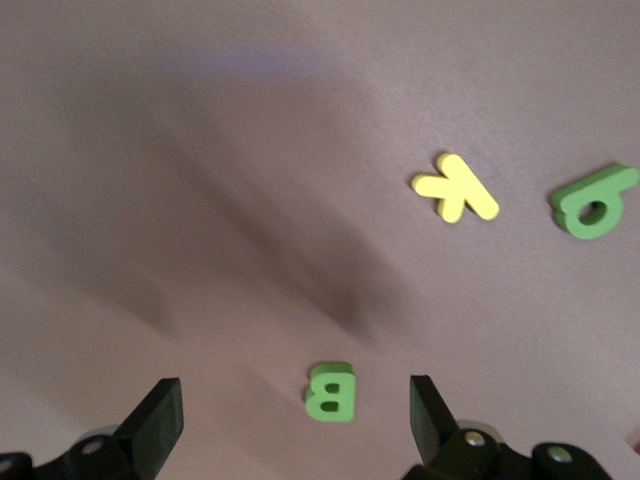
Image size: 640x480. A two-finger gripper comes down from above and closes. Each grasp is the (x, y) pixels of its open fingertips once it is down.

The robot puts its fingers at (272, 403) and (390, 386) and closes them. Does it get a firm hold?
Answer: Yes

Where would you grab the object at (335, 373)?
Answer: [[284, 389], [373, 390]]

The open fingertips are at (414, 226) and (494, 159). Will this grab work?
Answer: Yes

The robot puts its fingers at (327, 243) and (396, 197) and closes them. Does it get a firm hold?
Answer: No

